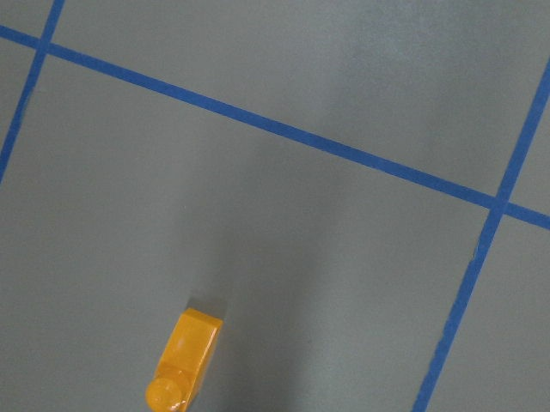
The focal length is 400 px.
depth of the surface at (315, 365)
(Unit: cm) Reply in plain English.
The surface at (315, 365) lies at roughly 32.1 cm from the camera.
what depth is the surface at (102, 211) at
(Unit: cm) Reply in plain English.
The camera sees the surface at (102, 211) at a depth of 33.9 cm.
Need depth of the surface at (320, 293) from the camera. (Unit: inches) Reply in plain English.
The depth of the surface at (320, 293) is 12.6 in.
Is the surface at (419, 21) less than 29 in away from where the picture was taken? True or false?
True
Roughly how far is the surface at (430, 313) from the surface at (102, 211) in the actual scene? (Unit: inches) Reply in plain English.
The vector from the surface at (430, 313) to the surface at (102, 211) has a length of 11.1 in.
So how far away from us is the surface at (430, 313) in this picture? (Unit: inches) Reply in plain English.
The surface at (430, 313) sits 12.3 in from the camera.
